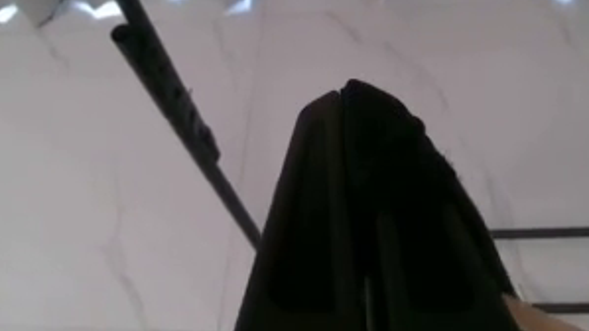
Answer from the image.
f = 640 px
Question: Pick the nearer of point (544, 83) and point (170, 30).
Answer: Point (544, 83).

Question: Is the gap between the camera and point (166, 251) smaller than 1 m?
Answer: Nope.

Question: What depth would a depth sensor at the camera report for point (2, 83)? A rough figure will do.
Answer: 1.6 m.

